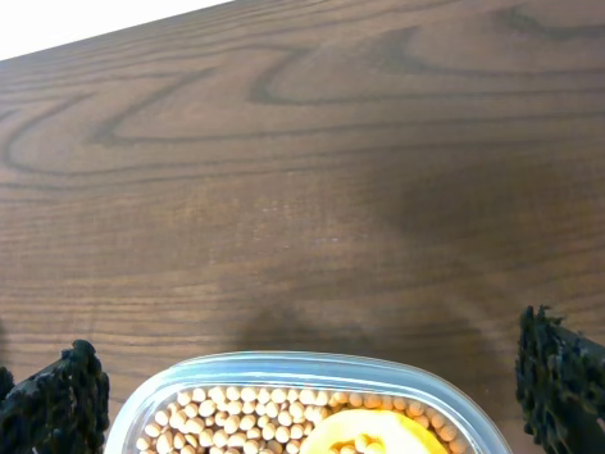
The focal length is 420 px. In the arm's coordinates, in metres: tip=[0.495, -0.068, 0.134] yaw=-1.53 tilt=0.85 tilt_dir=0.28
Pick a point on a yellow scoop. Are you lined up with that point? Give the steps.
Yellow scoop: at (354, 422)
Where the gripper would land if lowered straight down: (345, 380)
Offset right in the image ≈ 0.000 m
Offset up in the image ≈ -0.016 m
Image right, in the arm's axes = (cos(yaw), sin(yaw)) = (cos(-1.53), sin(-1.53)) = (0.041, -0.999)
Image up, in the arm's axes = (-sin(yaw), cos(yaw)) = (0.999, 0.041)
Move = offset right × image right + offset up × image up = 0.000 × (0.041, -0.999) + (-0.016) × (0.999, 0.041) = (-0.016, -0.001) m
New position = tip + move = (0.495, -0.068) + (-0.016, -0.001) = (0.479, -0.069) m
Length of the move = √((-0.016)² + (-0.001)²) = 0.016 m
Lined up (within 0.02 m)? 0.016 < 0.02, so yes
